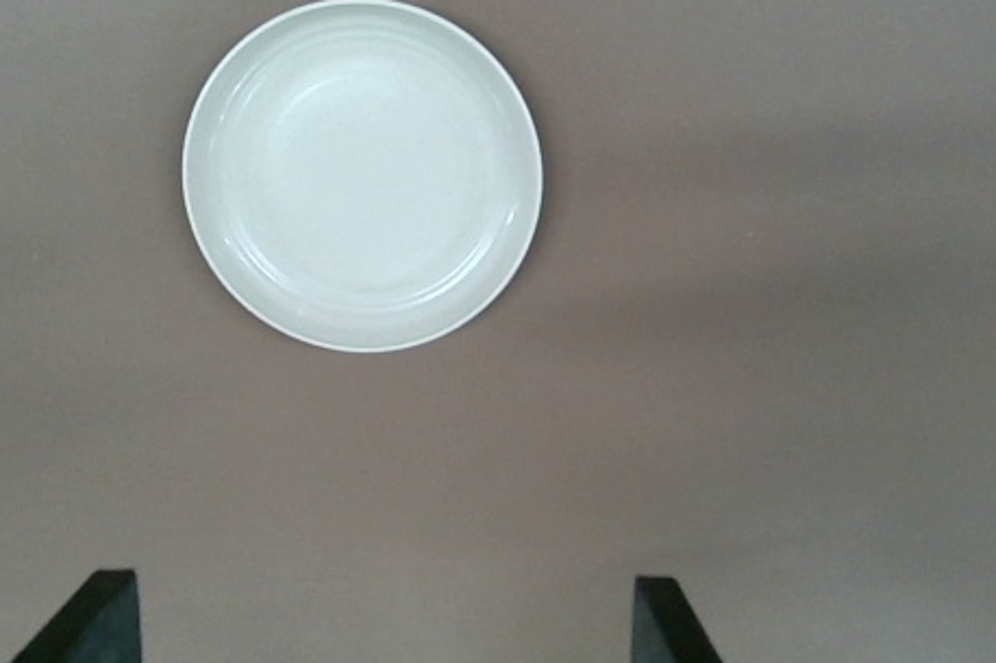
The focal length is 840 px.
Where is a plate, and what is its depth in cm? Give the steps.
Position in the image: (364, 148)
Edge pixels: (183, 174), (540, 174)
Apparent size = 540 − 183 = 357 px
True size ≈ 19.7 cm
Depth = focal length × true size / apparent size = 840 × 19.7 / 357 = 46.4 cm
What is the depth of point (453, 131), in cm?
47.6
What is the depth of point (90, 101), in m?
0.47
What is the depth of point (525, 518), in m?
0.56
